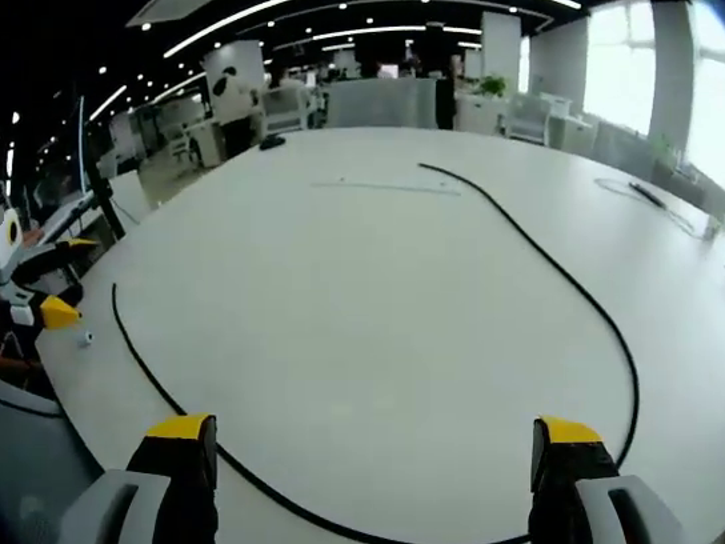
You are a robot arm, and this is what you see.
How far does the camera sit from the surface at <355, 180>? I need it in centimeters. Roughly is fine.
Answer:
Close to 54 centimeters.
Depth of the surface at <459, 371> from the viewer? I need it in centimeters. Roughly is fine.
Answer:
That's 21 centimeters.
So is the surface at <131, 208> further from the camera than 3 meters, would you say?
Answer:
No
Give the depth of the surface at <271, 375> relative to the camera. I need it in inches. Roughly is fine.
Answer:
Estimated at 9 inches.
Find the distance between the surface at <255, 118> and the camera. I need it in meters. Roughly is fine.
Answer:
About 3.08 meters from the camera.
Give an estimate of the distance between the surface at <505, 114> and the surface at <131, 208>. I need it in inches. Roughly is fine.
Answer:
The distance is about 151 inches.
